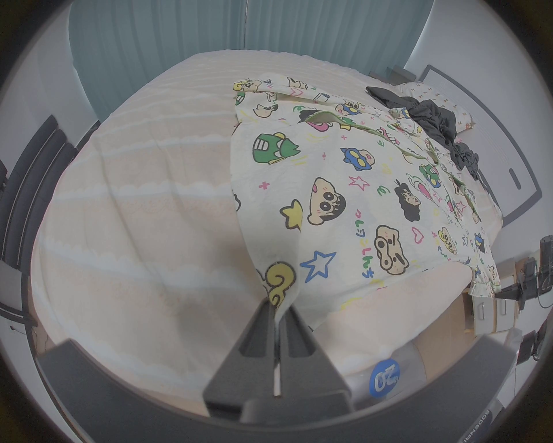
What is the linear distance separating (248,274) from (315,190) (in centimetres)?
8.7

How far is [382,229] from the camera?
0.12m

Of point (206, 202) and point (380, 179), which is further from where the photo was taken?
point (380, 179)

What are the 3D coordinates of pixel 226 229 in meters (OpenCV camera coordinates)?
(-0.037, 0.006, 0.109)

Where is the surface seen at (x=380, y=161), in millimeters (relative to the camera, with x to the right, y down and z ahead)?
(142, -81, 167)

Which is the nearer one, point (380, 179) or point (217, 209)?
point (217, 209)

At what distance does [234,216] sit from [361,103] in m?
0.36

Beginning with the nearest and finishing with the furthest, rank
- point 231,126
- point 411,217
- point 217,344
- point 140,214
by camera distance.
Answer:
point 217,344 → point 140,214 → point 411,217 → point 231,126

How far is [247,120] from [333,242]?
181 millimetres

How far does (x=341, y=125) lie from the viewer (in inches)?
7.10

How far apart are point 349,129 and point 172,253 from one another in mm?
255

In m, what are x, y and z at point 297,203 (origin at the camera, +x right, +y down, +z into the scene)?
(0.016, -0.013, 0.106)

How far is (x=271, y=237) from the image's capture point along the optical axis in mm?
102

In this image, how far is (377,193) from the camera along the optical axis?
0.459 feet

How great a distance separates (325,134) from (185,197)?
0.17 meters

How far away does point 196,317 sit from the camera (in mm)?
80

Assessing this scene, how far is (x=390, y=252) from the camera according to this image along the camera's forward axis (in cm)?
11.2

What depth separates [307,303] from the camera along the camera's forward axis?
9.1 centimetres

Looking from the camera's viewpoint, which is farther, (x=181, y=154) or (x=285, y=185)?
(x=181, y=154)

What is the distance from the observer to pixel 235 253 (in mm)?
101

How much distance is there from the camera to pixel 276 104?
0.20 metres

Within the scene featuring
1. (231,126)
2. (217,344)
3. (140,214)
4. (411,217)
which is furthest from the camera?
(231,126)

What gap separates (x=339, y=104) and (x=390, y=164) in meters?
0.16
